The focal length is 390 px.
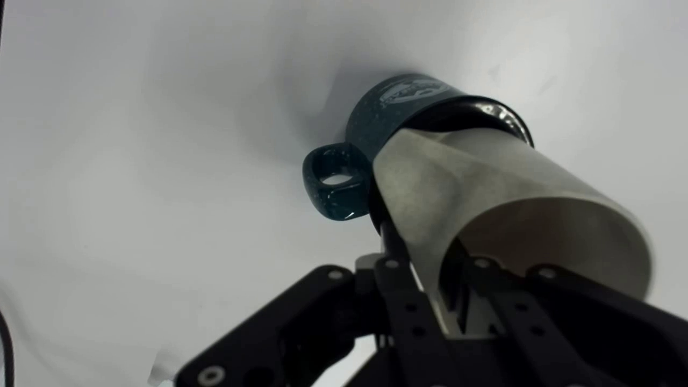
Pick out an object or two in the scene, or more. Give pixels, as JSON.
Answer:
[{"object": "white mug", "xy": [516, 167]}]

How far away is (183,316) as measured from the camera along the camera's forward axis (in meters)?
0.35

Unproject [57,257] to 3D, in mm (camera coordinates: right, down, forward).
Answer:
(-218, 46, 298)

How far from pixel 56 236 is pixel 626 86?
1.520 feet

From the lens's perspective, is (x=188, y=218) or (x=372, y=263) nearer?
(x=372, y=263)

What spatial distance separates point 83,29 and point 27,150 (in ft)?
0.30

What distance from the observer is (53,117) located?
9.90 inches

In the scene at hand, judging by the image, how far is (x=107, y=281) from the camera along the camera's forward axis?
0.32 metres

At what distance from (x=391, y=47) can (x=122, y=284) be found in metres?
0.28

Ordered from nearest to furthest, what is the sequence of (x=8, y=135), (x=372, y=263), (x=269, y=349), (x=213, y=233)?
(x=269, y=349), (x=372, y=263), (x=8, y=135), (x=213, y=233)

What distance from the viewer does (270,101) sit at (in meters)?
0.28

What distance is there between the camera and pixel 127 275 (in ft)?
1.04

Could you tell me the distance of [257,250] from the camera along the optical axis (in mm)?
333

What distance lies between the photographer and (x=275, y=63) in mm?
264

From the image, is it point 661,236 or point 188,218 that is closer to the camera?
point 188,218

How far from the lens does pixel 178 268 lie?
325mm

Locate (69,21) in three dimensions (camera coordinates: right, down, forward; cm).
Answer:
(-16.1, -10.2, 22.9)

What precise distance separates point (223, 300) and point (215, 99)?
181mm
